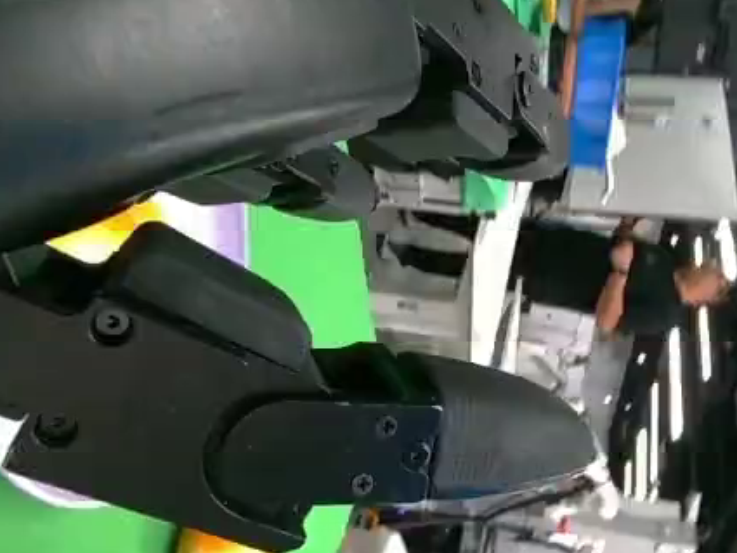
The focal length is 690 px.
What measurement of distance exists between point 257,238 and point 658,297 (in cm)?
250.6

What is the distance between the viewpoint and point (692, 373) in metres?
5.999

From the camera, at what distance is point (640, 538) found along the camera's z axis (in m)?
4.163

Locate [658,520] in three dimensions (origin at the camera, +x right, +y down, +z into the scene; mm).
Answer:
(1854, 1578, 4189)

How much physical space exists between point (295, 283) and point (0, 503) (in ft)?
0.968

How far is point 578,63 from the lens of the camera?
109.6 cm

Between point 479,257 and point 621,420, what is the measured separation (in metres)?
5.593

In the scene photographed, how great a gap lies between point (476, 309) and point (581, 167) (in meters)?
0.370

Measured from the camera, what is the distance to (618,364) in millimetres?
6097

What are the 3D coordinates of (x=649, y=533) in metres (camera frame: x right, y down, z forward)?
(1.781, 1.641, 4.154)

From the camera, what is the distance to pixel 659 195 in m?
1.439

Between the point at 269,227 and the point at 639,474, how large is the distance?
6.636m

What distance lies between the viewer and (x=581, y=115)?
1109 millimetres

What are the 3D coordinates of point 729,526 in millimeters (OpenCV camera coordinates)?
(3035, 2118, 5435)

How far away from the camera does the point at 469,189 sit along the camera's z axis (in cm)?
115.2

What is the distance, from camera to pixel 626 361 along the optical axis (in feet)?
20.011

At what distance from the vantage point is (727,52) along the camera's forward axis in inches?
86.38

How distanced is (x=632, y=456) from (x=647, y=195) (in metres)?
5.554
